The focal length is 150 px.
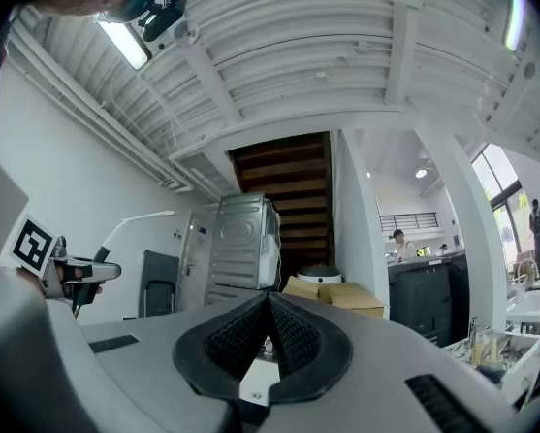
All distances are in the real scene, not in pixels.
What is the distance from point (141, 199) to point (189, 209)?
3.219ft

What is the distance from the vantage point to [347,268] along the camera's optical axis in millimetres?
1539

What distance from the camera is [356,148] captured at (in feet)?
3.82

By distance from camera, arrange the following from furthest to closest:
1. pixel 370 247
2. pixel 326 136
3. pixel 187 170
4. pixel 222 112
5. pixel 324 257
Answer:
1. pixel 324 257
2. pixel 187 170
3. pixel 326 136
4. pixel 222 112
5. pixel 370 247

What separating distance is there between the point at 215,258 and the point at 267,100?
5.360ft

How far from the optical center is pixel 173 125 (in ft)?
4.87

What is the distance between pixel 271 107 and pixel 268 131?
29.4 centimetres

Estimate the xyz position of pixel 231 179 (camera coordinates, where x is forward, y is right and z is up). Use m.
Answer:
(2.161, -0.590, 0.568)

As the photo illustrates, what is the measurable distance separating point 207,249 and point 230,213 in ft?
6.85

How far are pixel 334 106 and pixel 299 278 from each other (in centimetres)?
182.2

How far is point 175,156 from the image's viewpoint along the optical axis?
5.309ft

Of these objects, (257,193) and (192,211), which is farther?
(192,211)

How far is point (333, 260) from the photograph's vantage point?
8.167 ft

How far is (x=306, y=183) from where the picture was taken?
191.9cm

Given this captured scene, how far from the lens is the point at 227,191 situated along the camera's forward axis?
106.92 inches

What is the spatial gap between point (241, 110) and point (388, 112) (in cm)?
152.0

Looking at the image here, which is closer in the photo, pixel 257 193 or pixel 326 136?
pixel 257 193

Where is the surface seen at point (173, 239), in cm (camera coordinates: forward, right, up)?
(222.4, -164.6, -38.1)

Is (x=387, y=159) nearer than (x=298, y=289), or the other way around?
(x=298, y=289)

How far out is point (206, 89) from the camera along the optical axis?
3.412 feet

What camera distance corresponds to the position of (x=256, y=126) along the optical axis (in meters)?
1.37

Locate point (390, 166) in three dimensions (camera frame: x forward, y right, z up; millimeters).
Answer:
(2485, 2530, 1069)

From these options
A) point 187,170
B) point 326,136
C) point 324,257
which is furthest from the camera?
point 324,257
